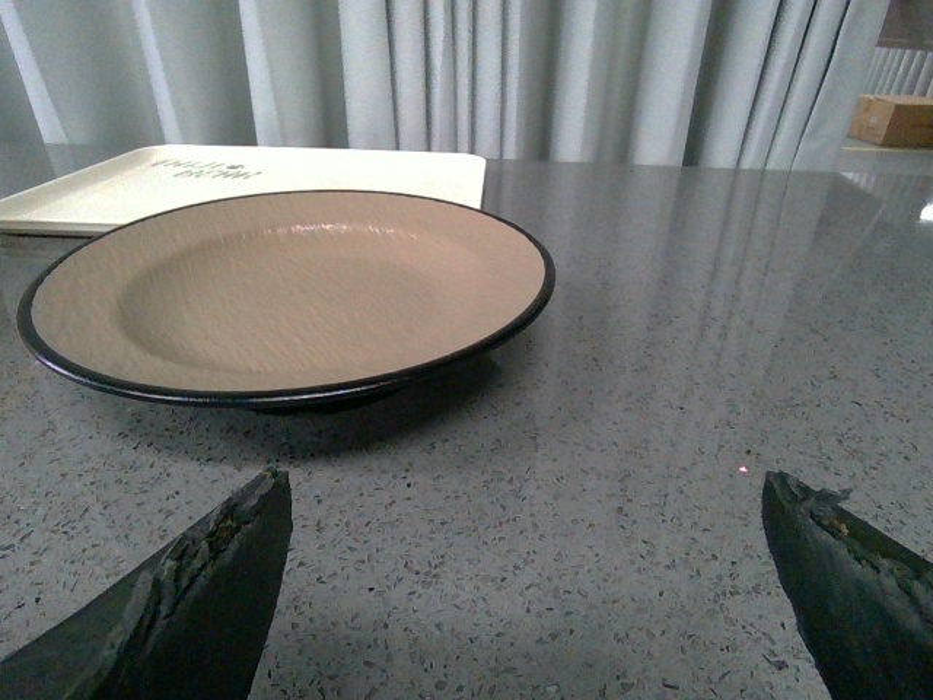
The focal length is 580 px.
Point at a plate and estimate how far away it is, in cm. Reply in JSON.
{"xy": [283, 299], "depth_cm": 29.0}
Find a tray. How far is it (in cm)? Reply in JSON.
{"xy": [140, 183], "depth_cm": 56.2}
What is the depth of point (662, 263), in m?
0.410
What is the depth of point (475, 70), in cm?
63.9
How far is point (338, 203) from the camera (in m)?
0.345
